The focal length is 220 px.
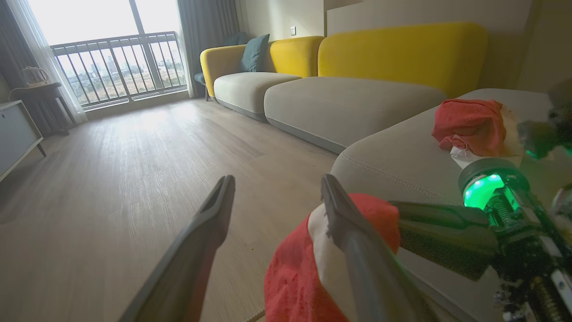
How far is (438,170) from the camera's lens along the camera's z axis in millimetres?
483

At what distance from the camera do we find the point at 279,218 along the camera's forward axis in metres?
0.91

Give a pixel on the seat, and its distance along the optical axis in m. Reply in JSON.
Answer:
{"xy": [393, 165], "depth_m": 0.541}

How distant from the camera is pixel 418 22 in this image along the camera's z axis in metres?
1.40

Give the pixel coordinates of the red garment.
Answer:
[290, 277]

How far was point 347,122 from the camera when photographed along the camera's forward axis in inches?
43.99

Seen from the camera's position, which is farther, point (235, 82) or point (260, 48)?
point (260, 48)

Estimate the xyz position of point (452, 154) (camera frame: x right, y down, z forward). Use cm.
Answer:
(39.3, -0.1, 49.9)

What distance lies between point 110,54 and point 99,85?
1.399 feet

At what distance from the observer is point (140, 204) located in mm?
1105

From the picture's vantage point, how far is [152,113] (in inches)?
110.64

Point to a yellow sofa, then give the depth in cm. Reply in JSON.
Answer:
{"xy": [402, 48], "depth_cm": 129.6}

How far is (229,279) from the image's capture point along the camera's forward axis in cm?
69.9

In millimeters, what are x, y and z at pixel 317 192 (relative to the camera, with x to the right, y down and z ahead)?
(159, 177, 1039)

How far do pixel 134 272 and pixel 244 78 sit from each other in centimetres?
180.4

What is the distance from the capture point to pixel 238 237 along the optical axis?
85.0cm

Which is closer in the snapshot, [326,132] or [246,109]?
[326,132]

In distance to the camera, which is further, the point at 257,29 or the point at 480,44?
the point at 257,29

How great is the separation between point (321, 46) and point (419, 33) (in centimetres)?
83.5

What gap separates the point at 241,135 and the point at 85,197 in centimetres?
104.6
